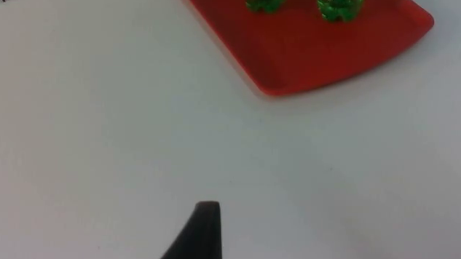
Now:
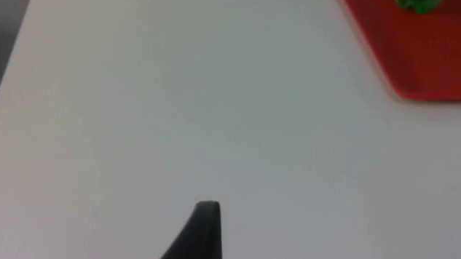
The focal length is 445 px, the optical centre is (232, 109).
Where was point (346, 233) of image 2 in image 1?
[245, 241]
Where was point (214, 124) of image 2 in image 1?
[91, 165]
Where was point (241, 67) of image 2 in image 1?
[110, 98]
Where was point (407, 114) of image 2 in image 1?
[278, 110]
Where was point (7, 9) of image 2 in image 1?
out of view
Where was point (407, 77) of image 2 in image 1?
[271, 75]
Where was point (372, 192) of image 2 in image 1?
[261, 193]
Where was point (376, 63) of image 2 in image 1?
[241, 67]
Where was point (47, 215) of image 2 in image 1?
out of view
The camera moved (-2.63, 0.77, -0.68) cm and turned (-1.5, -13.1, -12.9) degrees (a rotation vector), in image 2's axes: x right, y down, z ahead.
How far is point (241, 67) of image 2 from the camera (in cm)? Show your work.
Match in image 1: (110, 98)
Lens distortion: small
Without the rotation = (110, 98) rotated by (1.5, 13.1, 12.9) degrees = (220, 72)
Shift in x = 220 − 241 = -21 px
Pixels from centre = 220 − 232 = -12 px
Depth = (focal length × move right − pixels from centre × move ahead) ÷ shift = (445 × (-2.63) − (-12) × (-0.68)) ÷ (-21) = (-1170.35 − 8.16) ÷ (-21) = -1178.51 ÷ (-21) = 56.1 cm
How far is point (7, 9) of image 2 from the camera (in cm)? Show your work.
Match in image 1: out of view, so can't triangulate
Depth by eye ≈ 79.3 cm
